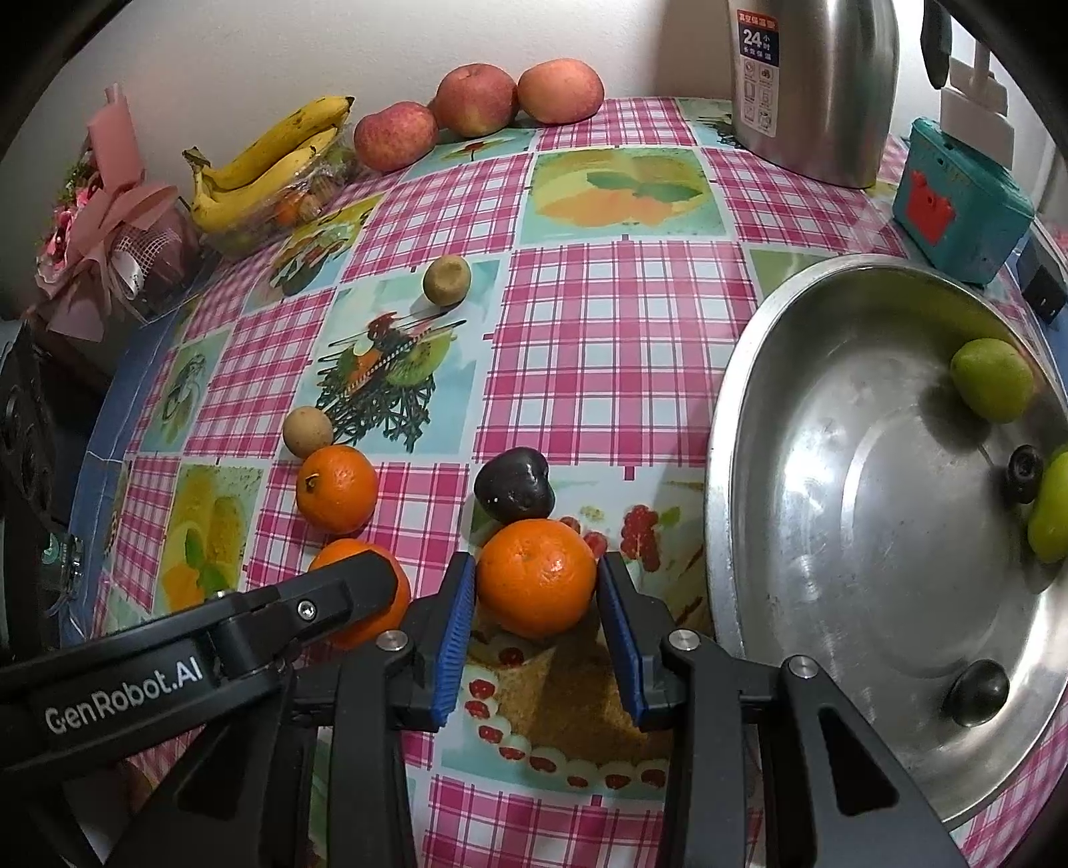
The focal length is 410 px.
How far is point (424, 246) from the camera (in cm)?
22.4
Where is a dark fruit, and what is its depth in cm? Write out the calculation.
Pixel: (513, 489)
Endpoints: (474, 491), (548, 480)
Size in the image = √((548 - 474)² + (491 - 480)²) = 75 px
Real size ≈ 2.5 cm
Depth = focal length · real size / size in the image = 410 · 2.5 / 75 = 13.7 cm
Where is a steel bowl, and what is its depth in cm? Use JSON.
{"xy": [866, 537], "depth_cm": 11.1}
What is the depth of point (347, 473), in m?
0.145
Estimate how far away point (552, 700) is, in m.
0.121
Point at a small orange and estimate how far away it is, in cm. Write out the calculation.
Pixel: (535, 567)
Endpoints: (479, 559), (590, 595)
Size in the image = √((590 - 479)² + (595 - 559)²) = 117 px
Real size ≈ 3.5 cm
Depth = focal length · real size / size in the image = 410 · 3.5 / 117 = 12.3 cm
